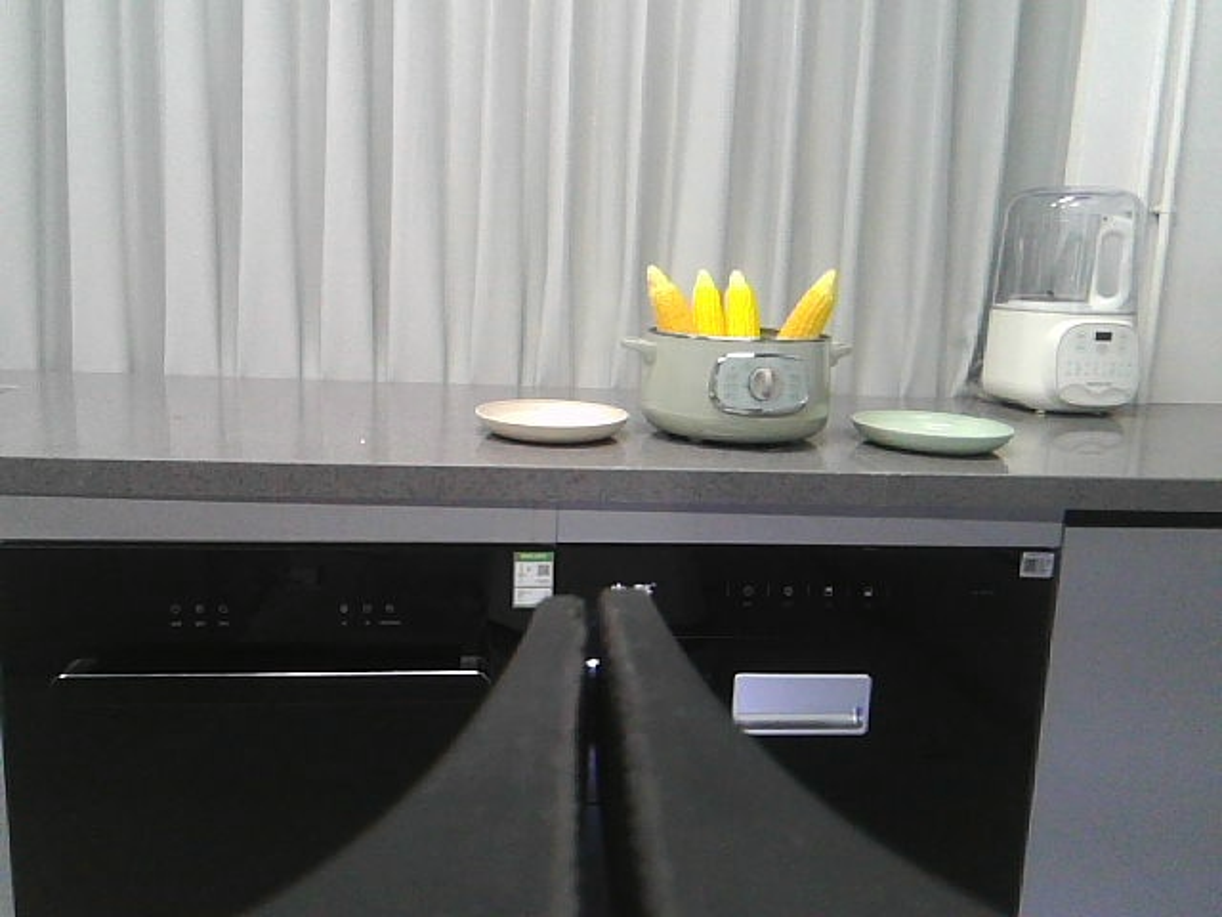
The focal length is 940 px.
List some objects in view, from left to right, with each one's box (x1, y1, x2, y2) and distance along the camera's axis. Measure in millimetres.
white curtain: [0, 0, 1077, 395], 1581 mm
black built-in oven: [0, 544, 519, 917], 1028 mm
yellow corn cob: [647, 266, 695, 334], 1251 mm
yellow corn cob: [693, 269, 726, 336], 1254 mm
yellow corn cob: [724, 269, 760, 338], 1270 mm
yellow corn cob: [777, 269, 838, 340], 1221 mm
white blender: [981, 187, 1144, 413], 1486 mm

